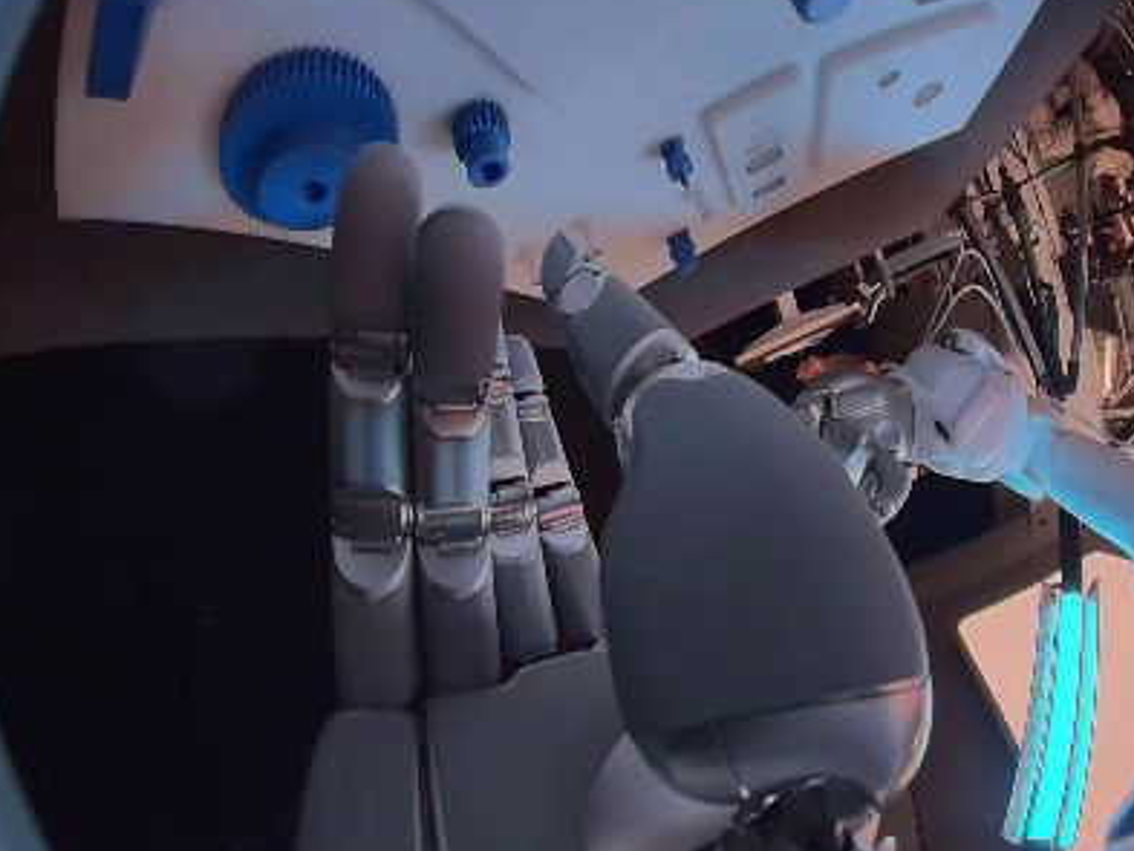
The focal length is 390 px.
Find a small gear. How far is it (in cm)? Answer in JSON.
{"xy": [483, 142], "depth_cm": 11.1}
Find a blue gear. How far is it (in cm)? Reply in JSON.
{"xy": [307, 137], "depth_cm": 7.4}
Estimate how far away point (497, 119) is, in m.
0.114
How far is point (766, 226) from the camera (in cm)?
32.7
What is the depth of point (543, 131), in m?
0.137
